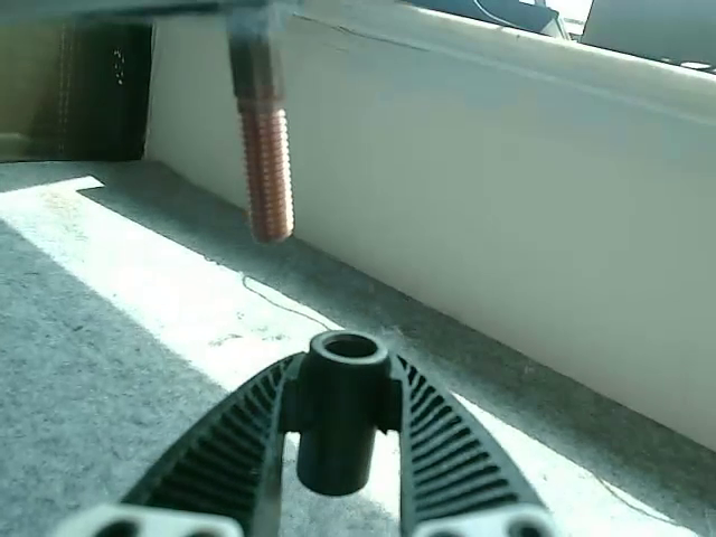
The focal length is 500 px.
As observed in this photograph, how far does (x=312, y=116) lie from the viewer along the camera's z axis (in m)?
0.565

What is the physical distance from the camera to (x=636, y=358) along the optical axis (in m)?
0.438

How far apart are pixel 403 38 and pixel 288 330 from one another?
0.939 ft

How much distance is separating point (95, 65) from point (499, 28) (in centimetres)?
52.7

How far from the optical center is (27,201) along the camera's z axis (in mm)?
515

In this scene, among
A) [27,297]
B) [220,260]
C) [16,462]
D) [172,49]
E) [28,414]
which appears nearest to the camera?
[16,462]

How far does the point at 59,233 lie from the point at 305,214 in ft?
0.822

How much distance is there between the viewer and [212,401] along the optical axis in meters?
0.323

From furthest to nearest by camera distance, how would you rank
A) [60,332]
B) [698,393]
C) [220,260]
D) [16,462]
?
[220,260]
[698,393]
[60,332]
[16,462]

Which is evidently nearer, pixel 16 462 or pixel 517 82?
pixel 16 462

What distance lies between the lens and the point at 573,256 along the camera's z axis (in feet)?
1.467

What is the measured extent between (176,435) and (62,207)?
34.9cm

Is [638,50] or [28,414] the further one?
[638,50]

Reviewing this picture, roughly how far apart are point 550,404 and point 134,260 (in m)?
0.388

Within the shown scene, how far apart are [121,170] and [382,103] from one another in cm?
37.3

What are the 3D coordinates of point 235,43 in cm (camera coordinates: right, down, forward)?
(-2.3, -3.8, 8.5)

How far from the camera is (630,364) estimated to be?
17.37 inches

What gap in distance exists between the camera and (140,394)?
0.313 m

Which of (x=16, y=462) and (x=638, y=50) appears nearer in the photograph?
(x=16, y=462)

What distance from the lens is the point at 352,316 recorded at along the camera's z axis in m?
0.471

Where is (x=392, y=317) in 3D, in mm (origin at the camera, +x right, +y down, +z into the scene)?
(21, 46, 488)

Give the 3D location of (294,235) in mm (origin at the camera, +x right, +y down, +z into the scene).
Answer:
(-93, -42, 615)

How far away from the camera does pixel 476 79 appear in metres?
0.456
